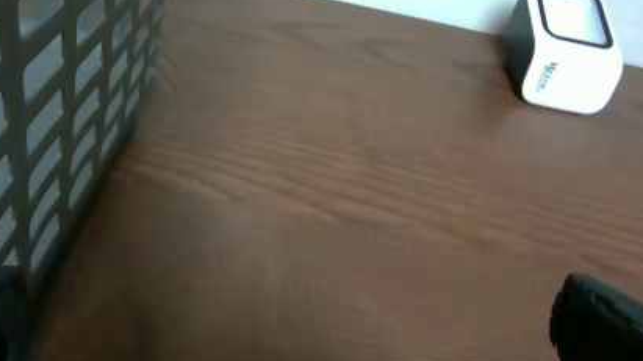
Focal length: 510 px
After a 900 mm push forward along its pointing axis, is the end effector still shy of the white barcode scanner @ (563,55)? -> Nope.
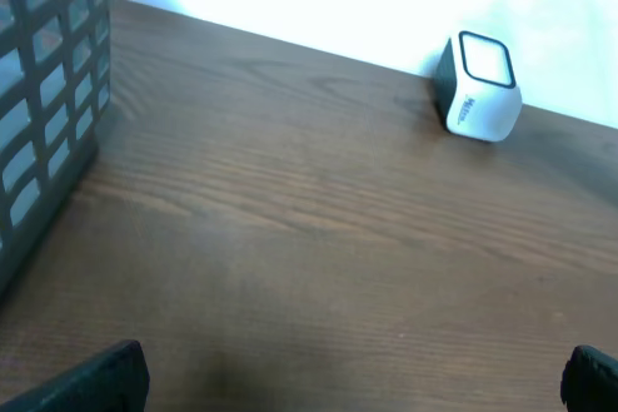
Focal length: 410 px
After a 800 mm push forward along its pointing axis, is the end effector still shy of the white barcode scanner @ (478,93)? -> Nope.
